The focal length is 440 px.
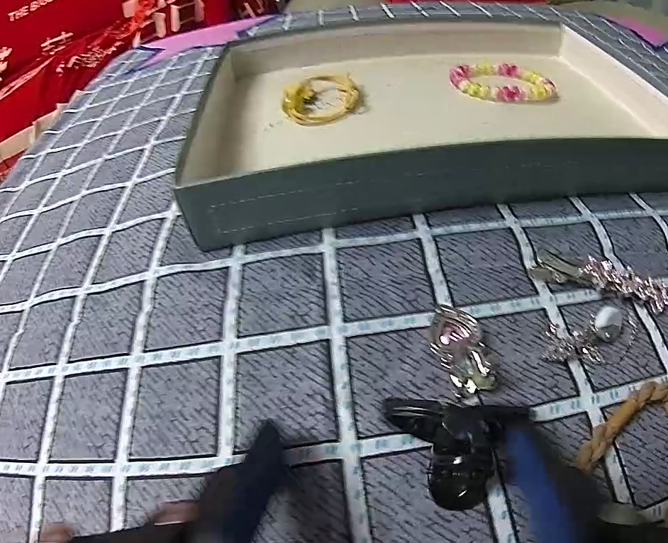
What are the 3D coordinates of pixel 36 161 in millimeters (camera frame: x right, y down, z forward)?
(-250, -96, 296)

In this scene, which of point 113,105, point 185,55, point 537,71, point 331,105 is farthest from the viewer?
point 185,55

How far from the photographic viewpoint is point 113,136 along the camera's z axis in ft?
0.97

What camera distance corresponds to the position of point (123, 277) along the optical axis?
0.18m

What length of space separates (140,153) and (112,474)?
0.688 feet

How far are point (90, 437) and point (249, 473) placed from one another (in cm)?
8.1

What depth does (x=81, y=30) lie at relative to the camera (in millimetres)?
1179

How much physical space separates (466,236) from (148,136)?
0.757 feet

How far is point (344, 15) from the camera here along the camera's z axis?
1.488 ft

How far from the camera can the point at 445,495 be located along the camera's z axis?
0.338ft

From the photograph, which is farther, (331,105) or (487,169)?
(331,105)

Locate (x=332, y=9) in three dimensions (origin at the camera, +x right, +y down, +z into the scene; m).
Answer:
(-0.013, -0.330, 0.482)

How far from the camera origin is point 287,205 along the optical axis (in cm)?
17.4

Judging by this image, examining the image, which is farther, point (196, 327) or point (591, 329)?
point (196, 327)

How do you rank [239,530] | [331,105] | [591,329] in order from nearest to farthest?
1. [239,530]
2. [591,329]
3. [331,105]

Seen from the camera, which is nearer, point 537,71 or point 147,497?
point 147,497

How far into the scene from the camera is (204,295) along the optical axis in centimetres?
16.9

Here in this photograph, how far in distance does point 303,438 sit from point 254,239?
0.09 meters

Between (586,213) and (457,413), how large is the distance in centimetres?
12.6

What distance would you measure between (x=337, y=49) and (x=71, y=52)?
3.437ft

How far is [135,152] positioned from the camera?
268 millimetres

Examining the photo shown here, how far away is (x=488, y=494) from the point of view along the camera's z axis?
105 mm

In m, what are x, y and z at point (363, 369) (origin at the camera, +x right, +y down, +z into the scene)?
(0.009, 0.032, 0.139)
